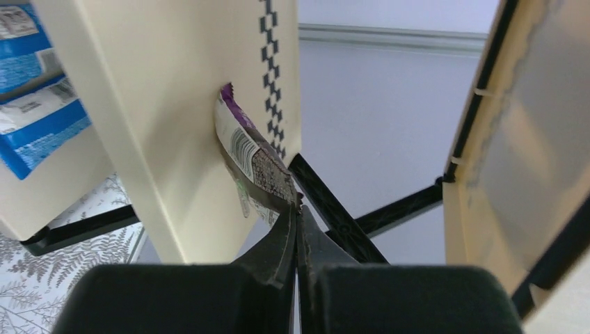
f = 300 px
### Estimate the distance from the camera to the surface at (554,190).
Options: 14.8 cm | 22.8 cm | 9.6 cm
14.8 cm

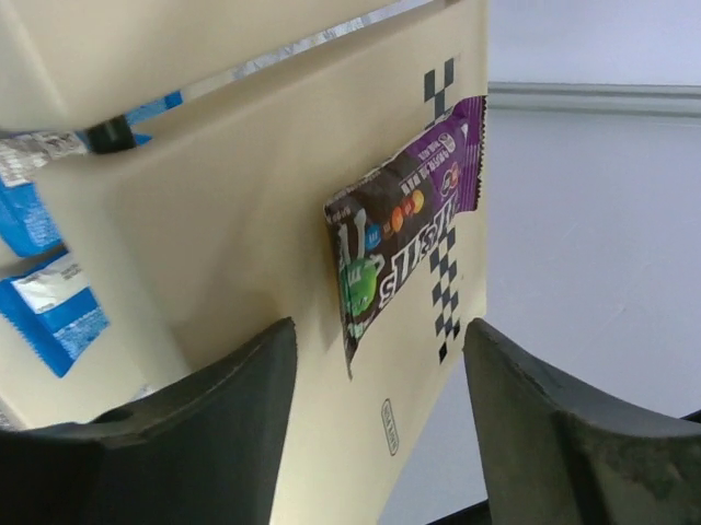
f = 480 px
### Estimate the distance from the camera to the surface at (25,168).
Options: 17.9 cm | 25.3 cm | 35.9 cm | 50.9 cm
25.3 cm

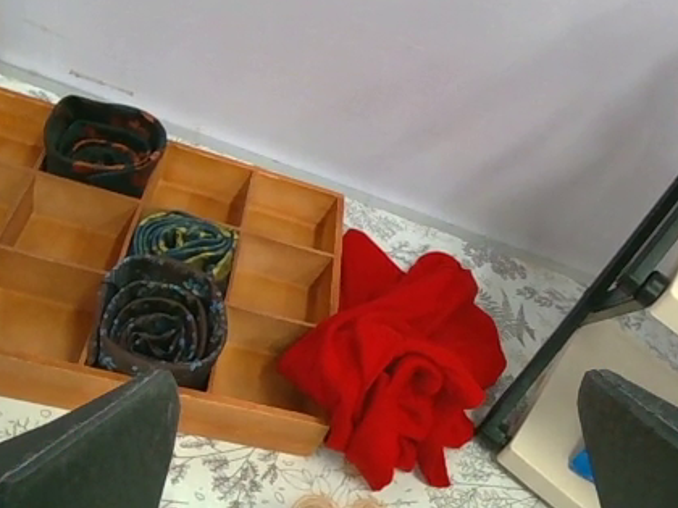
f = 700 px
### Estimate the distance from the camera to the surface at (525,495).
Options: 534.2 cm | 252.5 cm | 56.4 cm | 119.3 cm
56.4 cm

